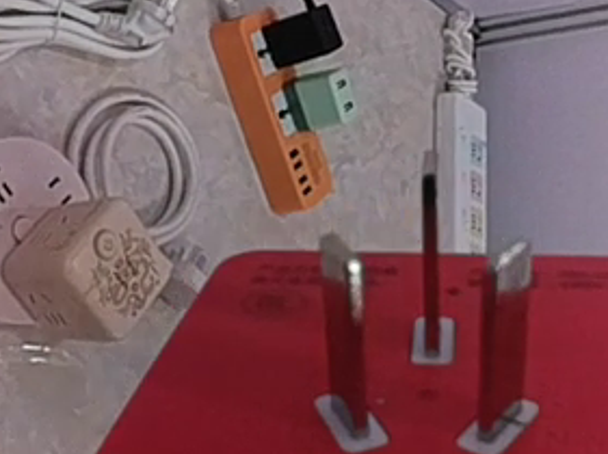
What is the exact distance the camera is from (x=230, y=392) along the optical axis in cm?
6.8

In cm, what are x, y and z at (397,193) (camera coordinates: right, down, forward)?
(9.5, -3.4, 77.7)

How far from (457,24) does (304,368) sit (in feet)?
2.891

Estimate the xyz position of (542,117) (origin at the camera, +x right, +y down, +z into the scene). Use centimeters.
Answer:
(31.4, -14.8, 97.7)

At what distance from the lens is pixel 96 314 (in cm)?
36.1

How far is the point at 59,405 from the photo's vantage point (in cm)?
43.6

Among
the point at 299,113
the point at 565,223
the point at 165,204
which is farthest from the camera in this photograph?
the point at 565,223

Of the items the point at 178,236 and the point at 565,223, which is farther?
the point at 565,223

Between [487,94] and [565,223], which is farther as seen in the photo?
[487,94]

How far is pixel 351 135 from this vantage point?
0.717 metres

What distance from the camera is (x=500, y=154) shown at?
1.006m

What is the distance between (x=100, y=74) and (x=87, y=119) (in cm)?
3.6

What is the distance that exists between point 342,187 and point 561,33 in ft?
1.550

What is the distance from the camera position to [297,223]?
2.097 feet

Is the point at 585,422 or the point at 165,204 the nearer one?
the point at 585,422

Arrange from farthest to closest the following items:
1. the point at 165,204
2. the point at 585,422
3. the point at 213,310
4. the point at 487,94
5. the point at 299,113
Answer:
the point at 487,94 → the point at 299,113 → the point at 165,204 → the point at 213,310 → the point at 585,422

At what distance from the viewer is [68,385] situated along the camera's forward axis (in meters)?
0.443

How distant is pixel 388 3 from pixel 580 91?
32.0 cm

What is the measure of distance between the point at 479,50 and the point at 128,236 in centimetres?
78.7

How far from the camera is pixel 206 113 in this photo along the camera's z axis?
560mm

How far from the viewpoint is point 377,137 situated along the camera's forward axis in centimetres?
75.4

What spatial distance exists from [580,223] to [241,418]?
36.65 inches

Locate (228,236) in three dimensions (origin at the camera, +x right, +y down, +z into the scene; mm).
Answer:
(-56, 7, 569)
